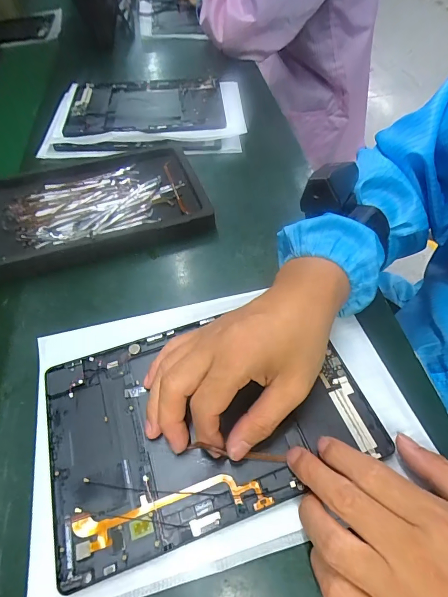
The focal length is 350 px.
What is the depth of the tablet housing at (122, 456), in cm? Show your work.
Endpoints: (56, 580), (390, 436)
Physical size ≈ 28.3 cm
Size in the image = sqrt((390 - 56)^2 + (580 - 436)^2) = 364 px
Distance from the camera = focal length * physical size / size in the image = 350 * 28.3 / 364 = 27.2 cm
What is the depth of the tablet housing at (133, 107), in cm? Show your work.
Endpoints: (68, 112), (222, 104)
Physical size ≈ 23.7 cm
Size in the image = sqrt((222 - 68)^2 + (112 - 104)^2) = 154 px
Distance from the camera = focal length * physical size / size in the image = 350 * 23.7 / 154 = 53.9 cm
